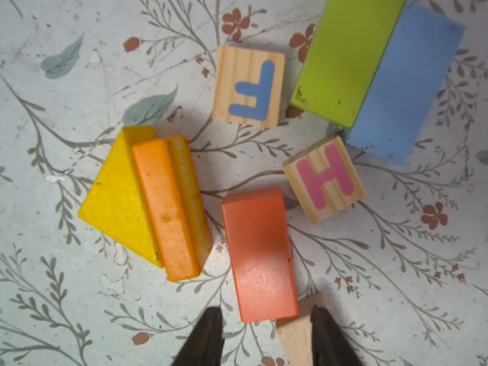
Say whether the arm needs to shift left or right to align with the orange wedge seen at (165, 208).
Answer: Left, judging by the image.
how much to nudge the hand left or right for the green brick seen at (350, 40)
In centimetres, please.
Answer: About 3.7 cm to the right, I think.
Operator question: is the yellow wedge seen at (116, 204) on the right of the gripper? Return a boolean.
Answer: False
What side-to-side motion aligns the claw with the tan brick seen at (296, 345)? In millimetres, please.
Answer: 16 mm to the right or so.
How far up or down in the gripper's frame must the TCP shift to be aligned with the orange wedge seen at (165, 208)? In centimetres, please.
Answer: Move 2.6 cm up.
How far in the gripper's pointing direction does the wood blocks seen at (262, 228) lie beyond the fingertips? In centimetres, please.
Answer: 4.0 cm forward.
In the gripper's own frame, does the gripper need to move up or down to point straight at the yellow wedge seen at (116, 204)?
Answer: Shift up.
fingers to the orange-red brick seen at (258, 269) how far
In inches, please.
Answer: roughly 1.4 in
